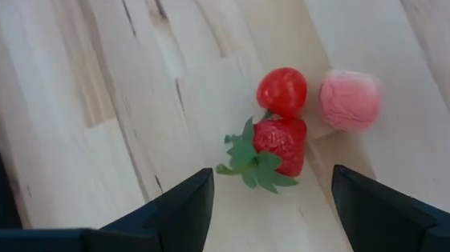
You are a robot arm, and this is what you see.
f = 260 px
**If you crop this photo a little at a time from the bottom edge, which of the small round red fruit located at x=281, y=90 or the leafy-topped strawberry located at x=278, y=146 gets cut off first?**
the leafy-topped strawberry

**Treating the image as a 2D array with row 0 at the bottom, is the leafy-topped strawberry located at x=278, y=146 in a higher-numbered row than the small round red fruit located at x=281, y=90?**
no

